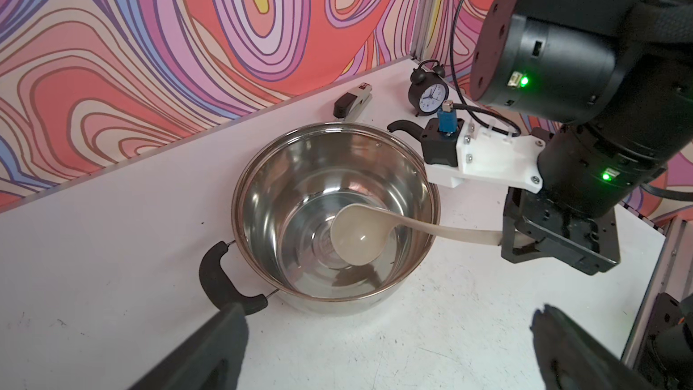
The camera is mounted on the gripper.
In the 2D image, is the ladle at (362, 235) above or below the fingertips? above
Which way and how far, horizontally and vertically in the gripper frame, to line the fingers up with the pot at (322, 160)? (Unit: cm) left by 11.0 cm, down by 13.8 cm
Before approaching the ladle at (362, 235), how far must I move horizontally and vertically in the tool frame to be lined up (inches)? left by 1.4 in, down by 7.0 in
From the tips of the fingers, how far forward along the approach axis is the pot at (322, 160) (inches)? about 14.2 in
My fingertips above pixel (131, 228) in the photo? no
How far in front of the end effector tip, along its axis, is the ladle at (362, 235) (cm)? about 24.2 cm
